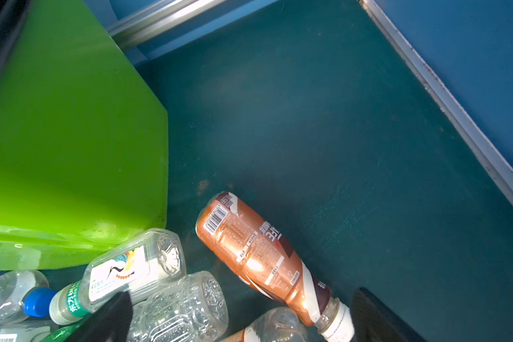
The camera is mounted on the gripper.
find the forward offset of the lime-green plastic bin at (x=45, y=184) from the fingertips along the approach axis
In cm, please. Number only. 7.8
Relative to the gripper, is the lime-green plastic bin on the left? Yes.
